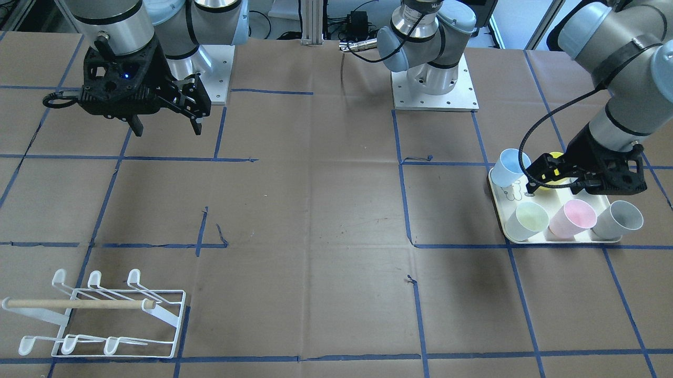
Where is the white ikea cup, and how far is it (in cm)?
(529, 219), 84.9 cm
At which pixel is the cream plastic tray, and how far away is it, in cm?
(507, 199), 94.3 cm
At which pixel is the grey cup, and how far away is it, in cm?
(621, 217), 88.7 cm
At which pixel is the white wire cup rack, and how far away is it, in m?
(97, 321), 0.747 m
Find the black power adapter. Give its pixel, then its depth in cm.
(359, 24), 226.9 cm
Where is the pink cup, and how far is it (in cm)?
(575, 215), 84.3 cm
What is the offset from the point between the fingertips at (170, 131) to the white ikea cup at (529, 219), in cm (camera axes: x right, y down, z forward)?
71.5, 16.1, 25.6
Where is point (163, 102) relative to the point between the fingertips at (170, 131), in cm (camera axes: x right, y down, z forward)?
2.7, -2.9, -7.8
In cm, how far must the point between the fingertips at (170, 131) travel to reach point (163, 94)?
9.2
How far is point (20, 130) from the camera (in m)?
0.975
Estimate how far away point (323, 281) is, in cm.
81.1
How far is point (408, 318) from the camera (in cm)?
77.9
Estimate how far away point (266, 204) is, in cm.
90.3
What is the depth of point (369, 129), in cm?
103.4
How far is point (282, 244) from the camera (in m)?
0.849
